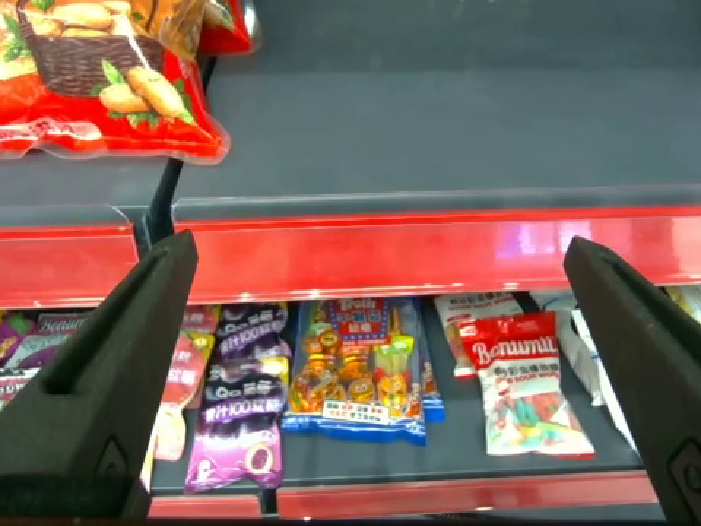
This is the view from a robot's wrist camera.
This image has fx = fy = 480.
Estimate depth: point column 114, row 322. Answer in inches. About 3.6 in.
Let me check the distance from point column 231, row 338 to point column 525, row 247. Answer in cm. About 40.5 cm.
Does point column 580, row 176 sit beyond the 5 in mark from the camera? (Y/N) Y.
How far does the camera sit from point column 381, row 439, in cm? About 47.6 cm.
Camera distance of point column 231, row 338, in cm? About 55.9 cm.
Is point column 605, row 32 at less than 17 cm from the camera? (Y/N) N.
